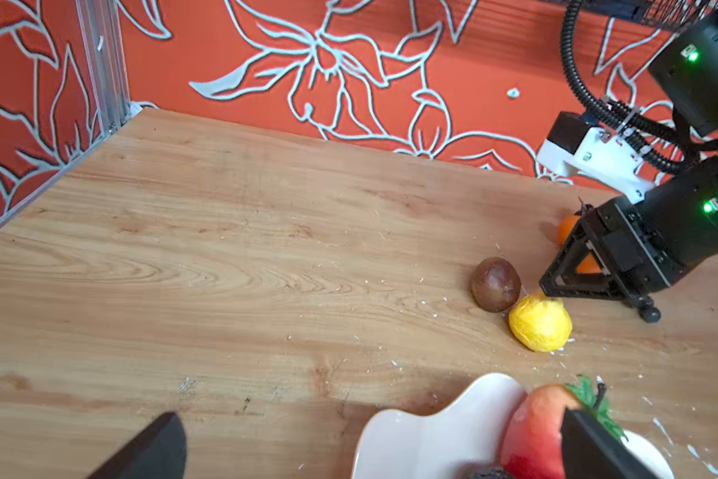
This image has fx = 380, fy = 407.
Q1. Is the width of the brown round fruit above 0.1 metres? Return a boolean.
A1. False

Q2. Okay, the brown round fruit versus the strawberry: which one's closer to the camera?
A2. strawberry

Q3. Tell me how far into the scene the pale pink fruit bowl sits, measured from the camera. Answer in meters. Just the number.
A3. 0.243

